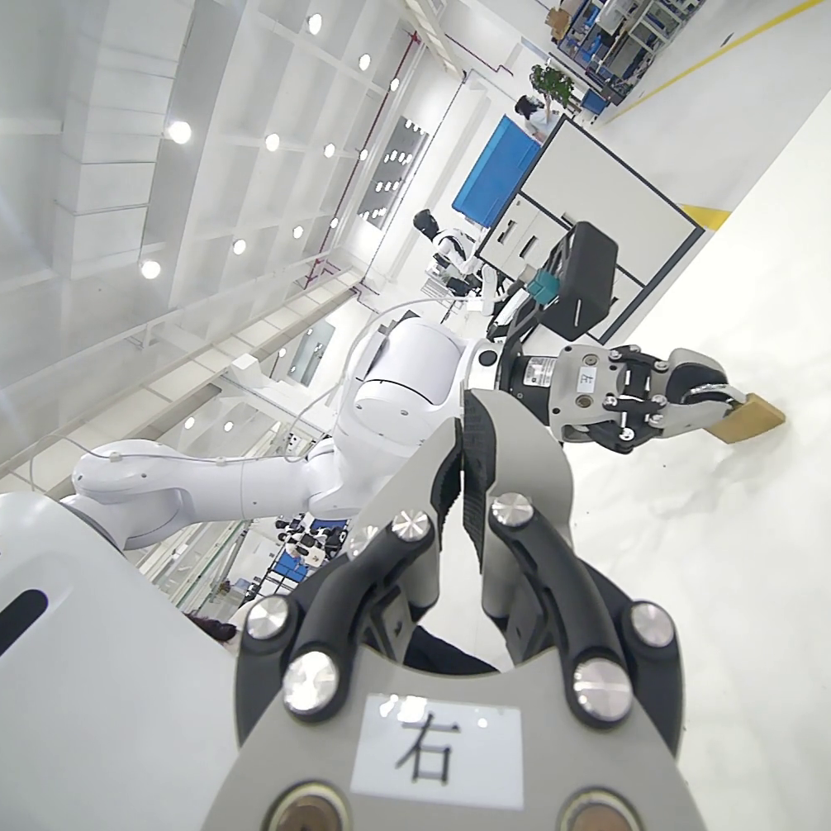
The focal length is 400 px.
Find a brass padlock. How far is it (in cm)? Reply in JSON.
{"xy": [750, 416], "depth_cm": 26.2}
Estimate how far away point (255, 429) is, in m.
5.020
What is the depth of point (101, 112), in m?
2.365
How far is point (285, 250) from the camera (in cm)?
502.2
